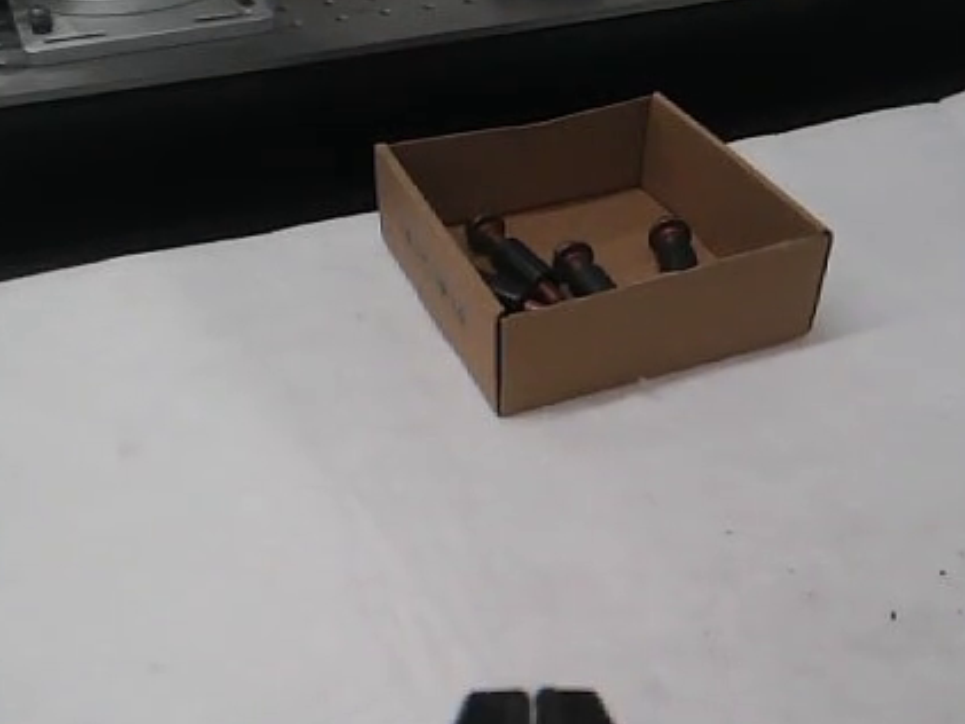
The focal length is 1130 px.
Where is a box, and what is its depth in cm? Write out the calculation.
Location: (656, 335)
Edge pixels: (412, 288), (786, 195)
Apparent size = √((786 - 412)² + (288 - 195)²) = 385 px
True size ≈ 16.8 cm
Depth = focal length × true size / apparent size = 1130 × 16.8 / 385 = 49.3 cm
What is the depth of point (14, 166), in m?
0.56
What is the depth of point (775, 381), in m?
0.47
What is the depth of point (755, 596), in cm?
38.1
